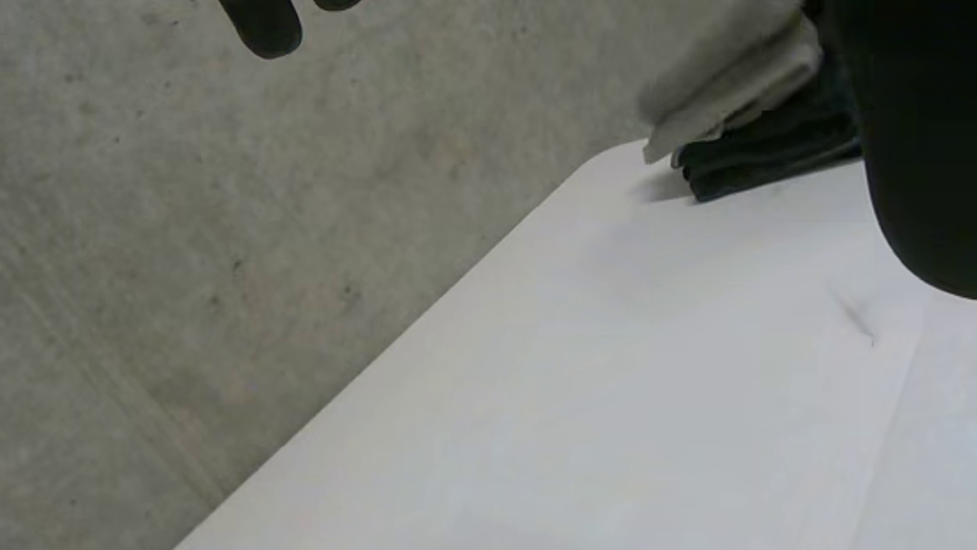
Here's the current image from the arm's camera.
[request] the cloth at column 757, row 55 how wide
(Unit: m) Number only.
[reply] 0.087
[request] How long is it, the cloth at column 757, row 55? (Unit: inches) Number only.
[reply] 8.1
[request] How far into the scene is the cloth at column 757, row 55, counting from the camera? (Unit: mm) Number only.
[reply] 569
